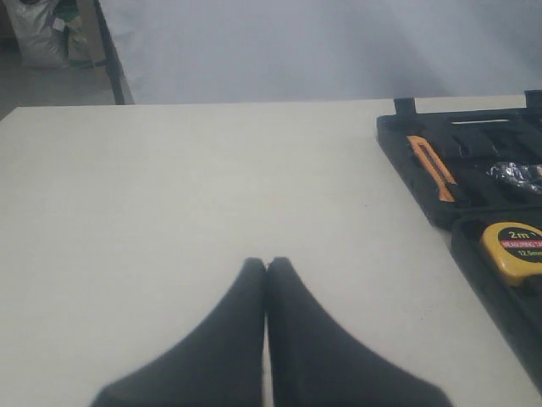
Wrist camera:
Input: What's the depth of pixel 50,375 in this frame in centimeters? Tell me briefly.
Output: The depth is 30.8 cm.
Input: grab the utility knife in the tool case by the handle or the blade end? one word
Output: Handle
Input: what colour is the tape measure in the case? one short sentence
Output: The tape measure is yellow with a dark label.
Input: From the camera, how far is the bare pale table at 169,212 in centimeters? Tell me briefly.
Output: Depth: 42.9 cm.
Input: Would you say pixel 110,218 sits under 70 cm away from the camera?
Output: yes
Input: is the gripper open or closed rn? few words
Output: Closed, or nearly so
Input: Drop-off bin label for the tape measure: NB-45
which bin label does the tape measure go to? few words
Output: Bin NB-45
